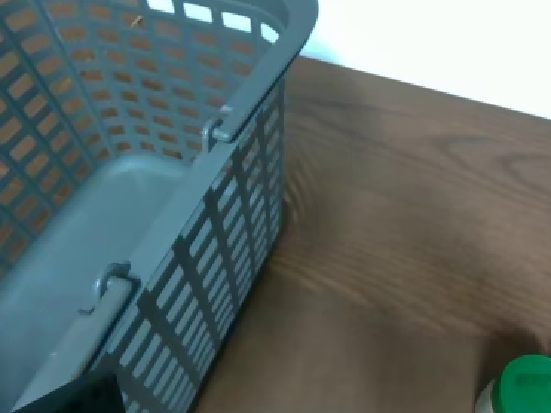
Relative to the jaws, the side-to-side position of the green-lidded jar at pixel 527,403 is 14 centimeters to the right.
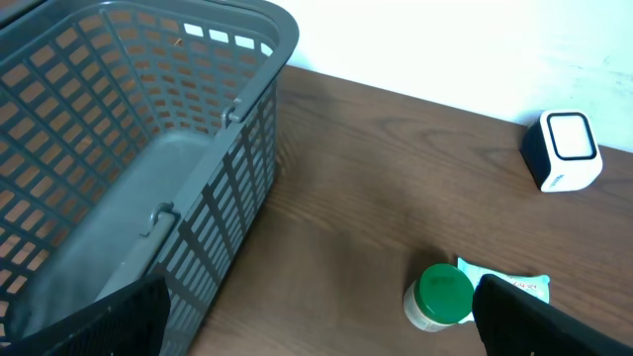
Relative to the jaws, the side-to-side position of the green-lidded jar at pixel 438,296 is 14 centimeters to the right.
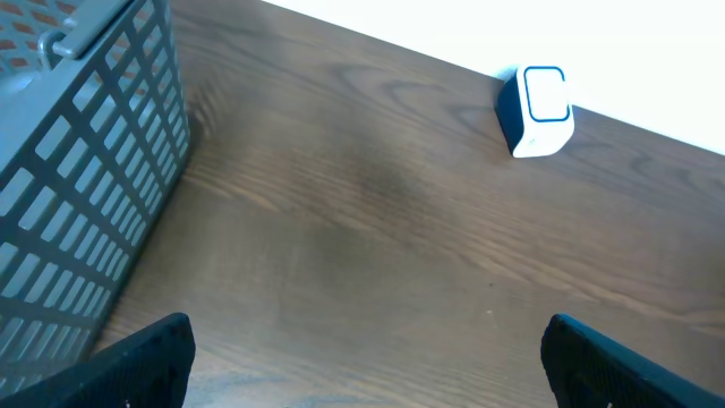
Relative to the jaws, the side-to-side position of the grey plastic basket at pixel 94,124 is 18 centimeters to the left.
